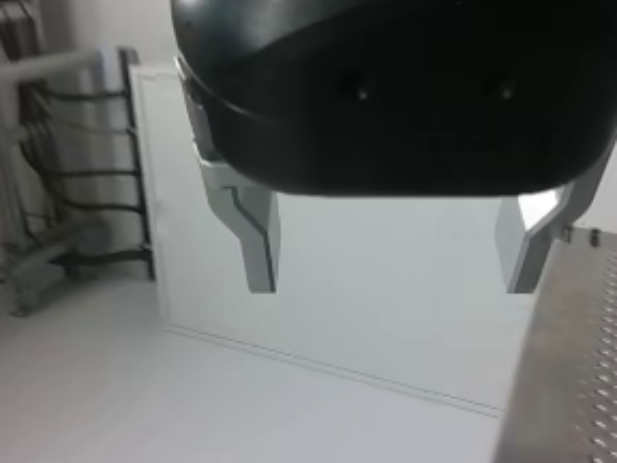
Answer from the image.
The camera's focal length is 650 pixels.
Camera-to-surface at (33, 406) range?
The depth is 1.53 meters.
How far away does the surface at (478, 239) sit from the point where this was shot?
The camera is 1.31 meters from the surface at (478, 239).
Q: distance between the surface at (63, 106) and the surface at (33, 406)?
Roughly 0.84 meters in a straight line.
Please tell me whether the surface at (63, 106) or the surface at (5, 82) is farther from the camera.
That's the surface at (63, 106).
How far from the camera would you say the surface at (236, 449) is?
Looks like 1.38 meters.
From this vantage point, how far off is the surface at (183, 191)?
Maybe 1.62 meters.
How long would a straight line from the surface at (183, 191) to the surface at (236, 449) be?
About 0.63 meters, straight-line.
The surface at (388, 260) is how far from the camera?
Its depth is about 1.43 meters.
